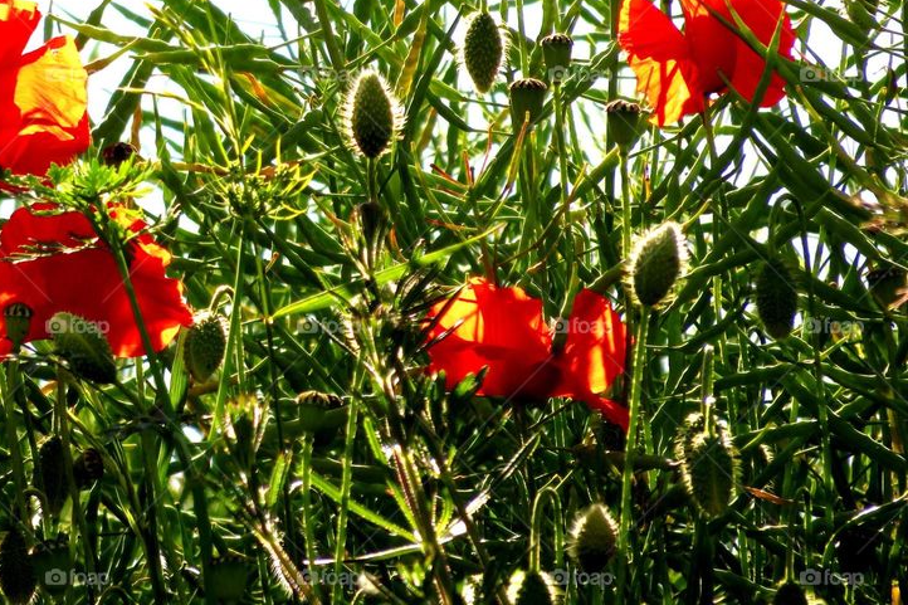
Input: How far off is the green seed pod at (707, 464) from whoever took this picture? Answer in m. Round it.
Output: 0.43 meters
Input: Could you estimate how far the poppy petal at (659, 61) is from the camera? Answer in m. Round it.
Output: 0.50 meters
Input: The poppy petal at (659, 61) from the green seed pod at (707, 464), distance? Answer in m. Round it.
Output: 0.11 meters
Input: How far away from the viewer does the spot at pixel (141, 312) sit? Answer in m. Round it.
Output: 0.44 meters
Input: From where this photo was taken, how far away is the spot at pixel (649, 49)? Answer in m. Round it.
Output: 0.50 meters
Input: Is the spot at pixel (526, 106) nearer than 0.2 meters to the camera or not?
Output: no
